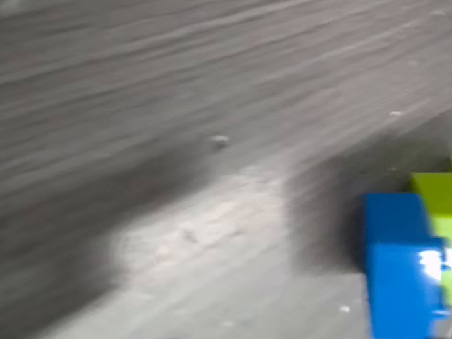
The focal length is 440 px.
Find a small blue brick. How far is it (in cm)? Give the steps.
Position in the image: (400, 243)
Endpoints: (366, 269), (444, 263)
Apparent size = √((444 − 366)² + (269 − 263)²) = 78 px
True size ≈ 2.2 cm
Distance from the camera = focal length × true size / apparent size = 440 × 2.2 / 78 = 12.4 cm
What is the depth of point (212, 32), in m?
0.11
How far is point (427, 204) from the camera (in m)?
0.14
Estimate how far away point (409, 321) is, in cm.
13.1
